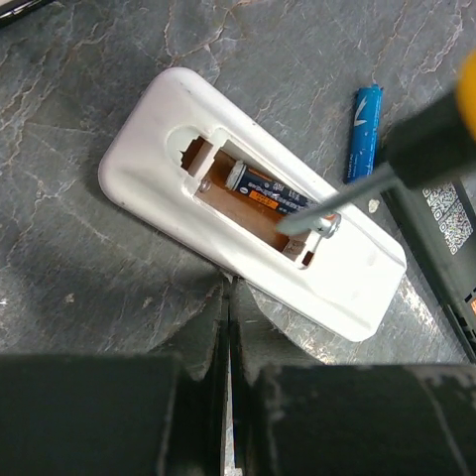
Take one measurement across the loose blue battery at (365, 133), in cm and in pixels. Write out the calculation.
Actual span ≈ 1.2 cm
Edges: (350, 132), (377, 135)
Span in the image = √((377 − 350)² + (135 − 132)²) = 27 px
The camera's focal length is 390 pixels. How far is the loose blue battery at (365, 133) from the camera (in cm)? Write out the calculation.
Distance from the camera = focal length × actual span ÷ span in the image = 390 × 1.2 ÷ 27 = 17.3 cm
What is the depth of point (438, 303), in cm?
21.0
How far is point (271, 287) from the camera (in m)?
0.14
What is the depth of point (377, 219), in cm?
18.4
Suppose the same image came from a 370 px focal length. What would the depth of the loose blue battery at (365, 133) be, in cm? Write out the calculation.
Distance from the camera = focal length × actual span ÷ span in the image = 370 × 1.2 ÷ 27 = 16.4 cm
